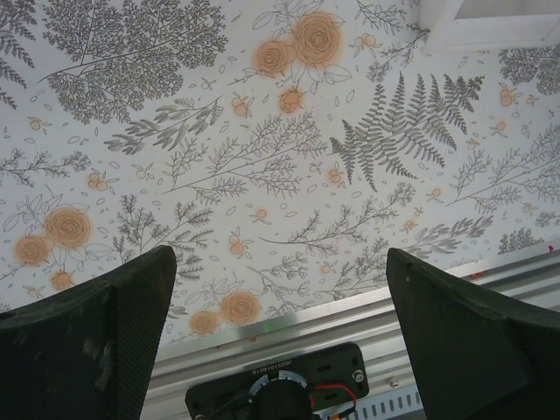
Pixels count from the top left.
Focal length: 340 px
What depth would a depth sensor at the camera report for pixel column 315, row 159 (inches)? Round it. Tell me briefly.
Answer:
Roughly 13 inches from the viewpoint.
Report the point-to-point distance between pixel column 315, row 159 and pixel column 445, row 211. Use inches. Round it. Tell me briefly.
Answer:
Approximately 6 inches.
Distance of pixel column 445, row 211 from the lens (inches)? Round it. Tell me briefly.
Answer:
Approximately 14 inches.
